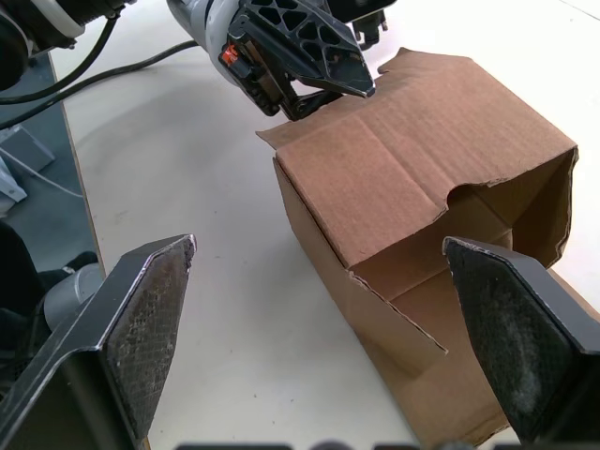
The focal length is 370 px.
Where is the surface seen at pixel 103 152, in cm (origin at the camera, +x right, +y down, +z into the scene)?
(-15.4, -5.5, 28.6)

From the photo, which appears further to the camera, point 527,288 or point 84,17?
point 84,17

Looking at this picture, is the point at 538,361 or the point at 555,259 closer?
the point at 538,361

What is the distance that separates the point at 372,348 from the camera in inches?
7.14

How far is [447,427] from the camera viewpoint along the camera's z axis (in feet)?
0.519

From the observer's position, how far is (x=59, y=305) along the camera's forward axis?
27.6 cm

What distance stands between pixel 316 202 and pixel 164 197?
15.4 cm

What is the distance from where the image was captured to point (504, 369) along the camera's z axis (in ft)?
0.244

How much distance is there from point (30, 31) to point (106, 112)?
0.264ft

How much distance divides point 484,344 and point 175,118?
0.272 meters

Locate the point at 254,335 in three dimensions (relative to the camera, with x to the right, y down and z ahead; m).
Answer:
(-0.024, 0.062, 0.199)

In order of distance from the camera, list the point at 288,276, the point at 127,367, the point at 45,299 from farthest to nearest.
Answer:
the point at 45,299 → the point at 288,276 → the point at 127,367

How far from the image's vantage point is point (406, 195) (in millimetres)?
136

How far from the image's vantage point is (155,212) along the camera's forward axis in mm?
251

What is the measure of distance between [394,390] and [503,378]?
10.8cm

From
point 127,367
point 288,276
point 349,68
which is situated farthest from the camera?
point 288,276

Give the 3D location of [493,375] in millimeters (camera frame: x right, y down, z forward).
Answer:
(42, 33, 78)

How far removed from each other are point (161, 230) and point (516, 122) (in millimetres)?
209

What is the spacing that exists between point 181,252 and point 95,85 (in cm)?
30.5

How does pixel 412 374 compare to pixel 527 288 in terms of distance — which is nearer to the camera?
pixel 527 288

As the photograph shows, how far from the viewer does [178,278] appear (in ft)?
0.297

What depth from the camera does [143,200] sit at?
0.846 feet

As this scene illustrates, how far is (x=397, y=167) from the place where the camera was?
142 mm
